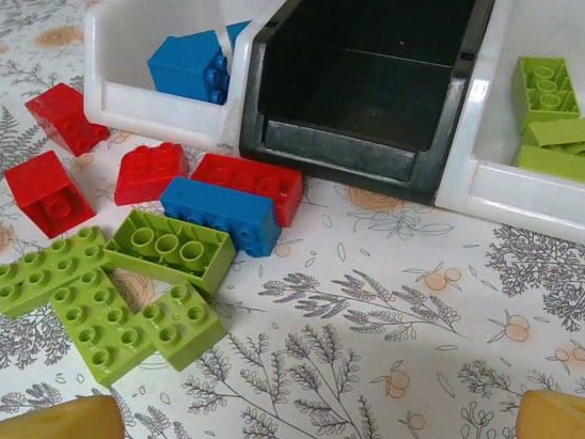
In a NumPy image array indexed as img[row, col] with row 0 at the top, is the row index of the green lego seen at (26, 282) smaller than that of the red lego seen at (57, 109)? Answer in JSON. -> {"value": "no"}
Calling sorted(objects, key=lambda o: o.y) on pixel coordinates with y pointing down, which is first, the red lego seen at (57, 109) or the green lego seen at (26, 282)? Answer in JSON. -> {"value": "the red lego"}
